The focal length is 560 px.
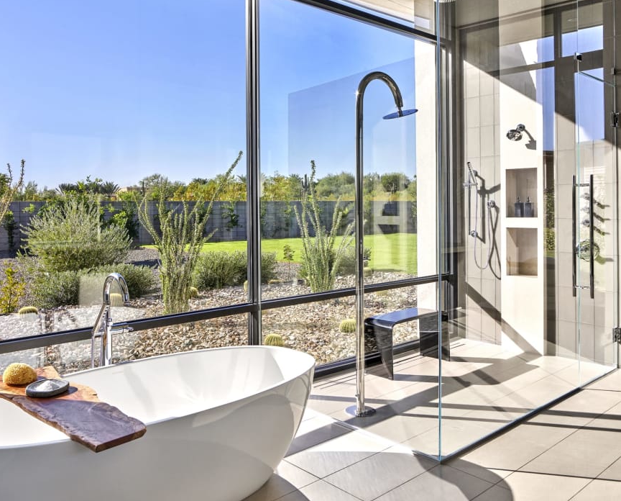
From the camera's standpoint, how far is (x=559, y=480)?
253 centimetres

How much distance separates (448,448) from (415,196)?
1245 millimetres

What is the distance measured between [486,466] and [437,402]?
1.18 feet

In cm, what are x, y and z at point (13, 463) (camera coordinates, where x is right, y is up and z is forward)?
(-91, -65, 184)

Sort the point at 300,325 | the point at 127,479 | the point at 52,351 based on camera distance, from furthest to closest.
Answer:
the point at 300,325
the point at 52,351
the point at 127,479

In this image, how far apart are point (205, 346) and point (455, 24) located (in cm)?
240

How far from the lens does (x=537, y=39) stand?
3054mm

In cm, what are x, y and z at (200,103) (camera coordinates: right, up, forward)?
(-68, 92, 348)

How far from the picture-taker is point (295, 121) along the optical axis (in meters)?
3.55

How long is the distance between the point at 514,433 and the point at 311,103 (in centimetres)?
222

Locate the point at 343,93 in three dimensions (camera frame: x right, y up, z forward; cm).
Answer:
(19, 90, 316)

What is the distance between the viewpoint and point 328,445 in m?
3.02

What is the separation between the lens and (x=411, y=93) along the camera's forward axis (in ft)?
9.10

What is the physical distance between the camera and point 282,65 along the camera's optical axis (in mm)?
3585

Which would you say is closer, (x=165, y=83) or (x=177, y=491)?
(x=177, y=491)

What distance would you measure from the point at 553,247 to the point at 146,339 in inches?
97.1

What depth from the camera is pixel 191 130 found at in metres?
3.44

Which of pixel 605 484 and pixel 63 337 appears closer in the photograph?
pixel 605 484

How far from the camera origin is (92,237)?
3141 mm

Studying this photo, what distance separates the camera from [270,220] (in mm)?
3730

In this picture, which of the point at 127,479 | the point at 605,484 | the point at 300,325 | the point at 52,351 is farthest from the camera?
the point at 300,325

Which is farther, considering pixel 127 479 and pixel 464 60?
pixel 464 60

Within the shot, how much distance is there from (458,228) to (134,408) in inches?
71.9
